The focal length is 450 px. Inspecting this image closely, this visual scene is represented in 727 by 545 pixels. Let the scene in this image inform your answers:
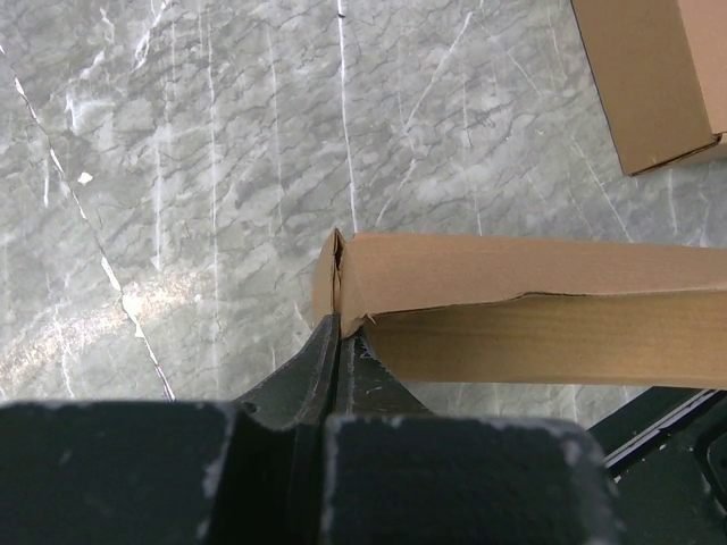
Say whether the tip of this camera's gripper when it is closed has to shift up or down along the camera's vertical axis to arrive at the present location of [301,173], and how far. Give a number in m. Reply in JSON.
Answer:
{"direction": "up", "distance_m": 0.075}

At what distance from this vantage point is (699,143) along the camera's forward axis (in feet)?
0.785

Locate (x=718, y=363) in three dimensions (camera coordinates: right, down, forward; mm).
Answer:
(149, 37, 184)

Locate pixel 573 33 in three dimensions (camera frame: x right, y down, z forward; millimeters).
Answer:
(140, -161, 292)

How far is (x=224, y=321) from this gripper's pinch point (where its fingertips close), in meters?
0.109

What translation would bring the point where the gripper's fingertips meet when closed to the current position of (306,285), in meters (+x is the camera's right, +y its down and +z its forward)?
(-0.025, -0.012, 0.095)

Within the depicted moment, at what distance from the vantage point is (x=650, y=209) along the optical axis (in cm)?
29.2

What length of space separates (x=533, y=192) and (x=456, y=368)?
6.06 inches

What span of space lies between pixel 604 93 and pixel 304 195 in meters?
0.207

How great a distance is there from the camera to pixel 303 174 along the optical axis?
25.0 centimetres

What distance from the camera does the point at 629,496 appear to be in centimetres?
27.0

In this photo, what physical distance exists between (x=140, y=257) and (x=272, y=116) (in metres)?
0.105

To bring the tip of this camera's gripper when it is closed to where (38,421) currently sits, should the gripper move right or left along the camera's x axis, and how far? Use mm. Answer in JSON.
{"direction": "left", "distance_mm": 18}

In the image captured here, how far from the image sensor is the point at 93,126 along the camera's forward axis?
23.1cm

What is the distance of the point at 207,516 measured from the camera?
3.2 centimetres

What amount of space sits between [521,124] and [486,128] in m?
0.025

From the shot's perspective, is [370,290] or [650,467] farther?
[650,467]

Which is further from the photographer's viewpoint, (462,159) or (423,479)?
(462,159)

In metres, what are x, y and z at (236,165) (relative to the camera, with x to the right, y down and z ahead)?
(-0.069, -0.060, 0.243)

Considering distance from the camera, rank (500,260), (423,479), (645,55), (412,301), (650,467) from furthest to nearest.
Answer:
(650,467), (645,55), (500,260), (412,301), (423,479)

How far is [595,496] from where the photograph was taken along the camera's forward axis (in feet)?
0.098

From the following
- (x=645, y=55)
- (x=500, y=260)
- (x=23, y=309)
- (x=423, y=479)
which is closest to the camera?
(x=423, y=479)

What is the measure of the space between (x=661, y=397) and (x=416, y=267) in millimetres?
236

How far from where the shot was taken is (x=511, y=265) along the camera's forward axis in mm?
155

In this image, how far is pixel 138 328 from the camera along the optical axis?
0.227 meters

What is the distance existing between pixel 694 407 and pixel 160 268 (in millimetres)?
341

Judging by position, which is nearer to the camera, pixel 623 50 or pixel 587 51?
pixel 623 50
